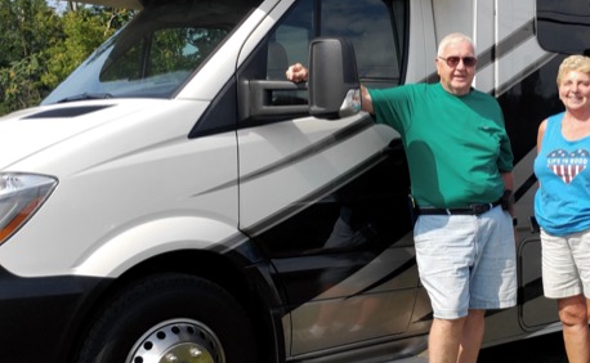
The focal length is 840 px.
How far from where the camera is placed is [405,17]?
455 cm

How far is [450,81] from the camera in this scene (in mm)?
4081

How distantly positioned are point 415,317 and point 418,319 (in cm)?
3

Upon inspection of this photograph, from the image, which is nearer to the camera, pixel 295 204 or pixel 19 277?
pixel 19 277

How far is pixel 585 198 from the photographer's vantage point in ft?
13.3

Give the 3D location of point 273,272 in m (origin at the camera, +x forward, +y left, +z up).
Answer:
(4.02, 0.10, -0.43)

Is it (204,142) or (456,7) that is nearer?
(204,142)

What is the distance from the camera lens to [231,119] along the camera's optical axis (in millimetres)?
3923

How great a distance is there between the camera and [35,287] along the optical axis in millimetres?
3410

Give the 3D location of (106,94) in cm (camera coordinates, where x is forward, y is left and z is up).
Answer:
(437, 97, 45)

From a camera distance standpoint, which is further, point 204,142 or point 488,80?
point 488,80

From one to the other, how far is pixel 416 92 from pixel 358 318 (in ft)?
3.94

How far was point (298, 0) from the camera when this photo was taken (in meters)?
4.19

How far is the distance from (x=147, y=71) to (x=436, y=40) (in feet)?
5.16

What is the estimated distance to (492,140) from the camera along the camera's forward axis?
407 cm

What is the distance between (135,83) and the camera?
4329 millimetres

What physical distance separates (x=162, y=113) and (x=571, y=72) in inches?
78.6

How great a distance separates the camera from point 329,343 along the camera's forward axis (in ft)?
14.0

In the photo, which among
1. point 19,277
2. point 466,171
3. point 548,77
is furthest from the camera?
point 548,77

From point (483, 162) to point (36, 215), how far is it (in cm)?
205

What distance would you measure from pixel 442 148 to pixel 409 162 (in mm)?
208

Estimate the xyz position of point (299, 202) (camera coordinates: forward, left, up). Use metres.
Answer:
(4.09, -0.02, -0.10)

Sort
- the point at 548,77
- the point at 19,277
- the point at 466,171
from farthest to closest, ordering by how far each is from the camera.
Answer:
the point at 548,77, the point at 466,171, the point at 19,277
